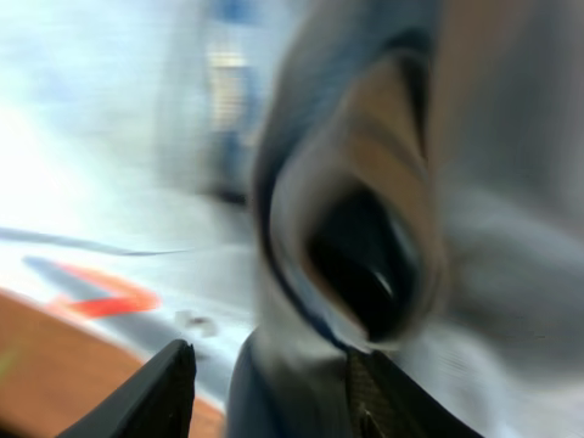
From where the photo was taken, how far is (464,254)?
110mm

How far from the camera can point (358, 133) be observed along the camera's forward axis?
0.096 m

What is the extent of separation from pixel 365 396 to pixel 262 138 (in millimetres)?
68

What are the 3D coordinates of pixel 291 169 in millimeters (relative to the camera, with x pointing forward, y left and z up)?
(108, 0, 13)

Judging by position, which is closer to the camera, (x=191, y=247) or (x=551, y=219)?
(x=551, y=219)

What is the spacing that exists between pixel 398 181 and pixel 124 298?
12.7 centimetres

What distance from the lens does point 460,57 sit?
0.282 ft

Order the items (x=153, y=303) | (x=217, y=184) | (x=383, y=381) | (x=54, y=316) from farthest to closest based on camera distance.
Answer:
(x=54, y=316) > (x=153, y=303) > (x=217, y=184) > (x=383, y=381)

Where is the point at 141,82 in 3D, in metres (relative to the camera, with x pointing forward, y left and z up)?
(0.110, 0.043, 0.039)

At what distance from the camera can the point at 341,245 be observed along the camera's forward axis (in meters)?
0.109

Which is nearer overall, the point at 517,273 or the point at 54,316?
the point at 517,273

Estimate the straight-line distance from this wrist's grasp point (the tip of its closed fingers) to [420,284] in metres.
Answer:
0.048

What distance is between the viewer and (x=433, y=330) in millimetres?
124

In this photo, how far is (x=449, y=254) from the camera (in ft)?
0.360

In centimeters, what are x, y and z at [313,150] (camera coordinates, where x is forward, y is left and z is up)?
(10.2, -0.5, 1.8)

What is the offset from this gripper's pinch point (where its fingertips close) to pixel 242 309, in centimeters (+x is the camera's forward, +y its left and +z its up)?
(5.0, 1.2, 0.1)

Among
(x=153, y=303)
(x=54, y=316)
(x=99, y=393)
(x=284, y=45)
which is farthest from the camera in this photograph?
(x=99, y=393)

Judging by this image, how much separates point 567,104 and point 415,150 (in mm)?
32

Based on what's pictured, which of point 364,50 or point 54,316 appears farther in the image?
point 54,316

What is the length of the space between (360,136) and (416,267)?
3.9cm

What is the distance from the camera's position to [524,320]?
11.8 cm

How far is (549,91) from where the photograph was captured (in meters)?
0.087

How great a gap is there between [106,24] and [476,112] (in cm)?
9.7

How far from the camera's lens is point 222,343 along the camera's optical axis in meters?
0.161

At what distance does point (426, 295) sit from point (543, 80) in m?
0.060

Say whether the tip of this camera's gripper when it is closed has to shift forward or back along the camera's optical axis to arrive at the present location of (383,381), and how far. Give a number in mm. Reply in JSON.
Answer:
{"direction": "back", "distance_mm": 23}

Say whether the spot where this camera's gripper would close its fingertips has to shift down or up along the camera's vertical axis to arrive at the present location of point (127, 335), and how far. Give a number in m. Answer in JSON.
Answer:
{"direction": "down", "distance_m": 0.019}
